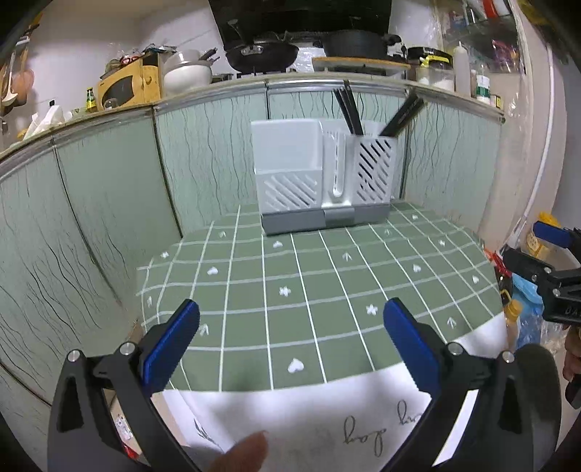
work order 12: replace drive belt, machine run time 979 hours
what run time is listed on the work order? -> 979 hours
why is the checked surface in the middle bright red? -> it isn't red, it's a muted green with pale grid lines.
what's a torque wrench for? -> it tightens a bolt or nut to a specific torque so it isn't too loose or too tight.
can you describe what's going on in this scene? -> it looks like a kitchen area with a green checked surface in the middle and a white slotted holder with dark handles sticking out of it at the back. pots and pans sit on a raised ledge behind it, with bottles over on the right. black gripper parts with blue pads show in the foreground.
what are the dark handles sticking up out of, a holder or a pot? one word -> holder
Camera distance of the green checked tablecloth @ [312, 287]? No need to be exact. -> ~274 mm
